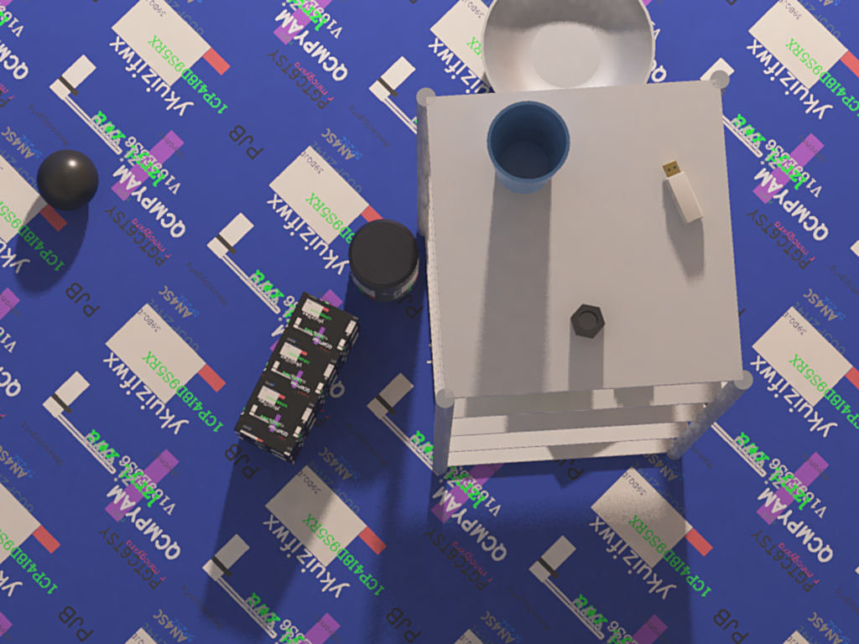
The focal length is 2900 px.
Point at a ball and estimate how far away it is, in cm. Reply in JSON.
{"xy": [67, 179], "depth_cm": 309.3}
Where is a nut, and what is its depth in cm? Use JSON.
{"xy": [595, 313], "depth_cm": 244.8}
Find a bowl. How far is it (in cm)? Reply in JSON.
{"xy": [566, 44], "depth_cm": 317.8}
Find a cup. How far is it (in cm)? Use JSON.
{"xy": [528, 145], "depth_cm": 247.7}
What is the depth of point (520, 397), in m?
2.619
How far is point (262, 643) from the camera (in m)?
3.092
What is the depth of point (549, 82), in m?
3.172
